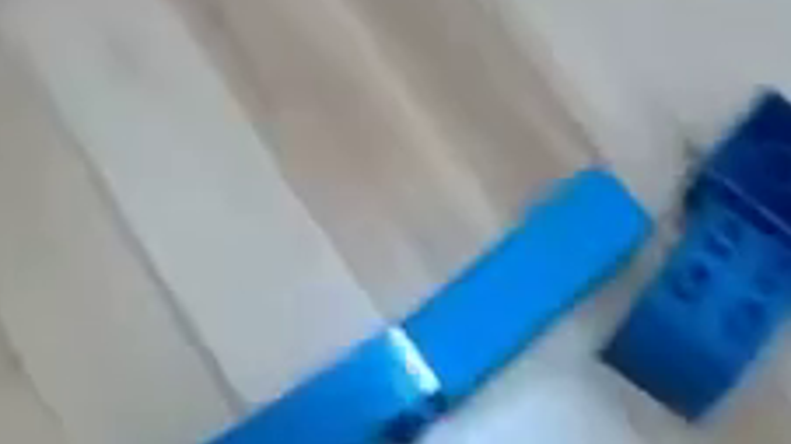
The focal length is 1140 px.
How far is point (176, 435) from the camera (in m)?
0.30
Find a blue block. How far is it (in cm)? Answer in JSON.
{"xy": [785, 256], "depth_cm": 29.2}
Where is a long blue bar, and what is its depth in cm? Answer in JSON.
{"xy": [421, 396], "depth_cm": 28.5}
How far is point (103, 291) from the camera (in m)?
0.31
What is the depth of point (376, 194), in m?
0.32
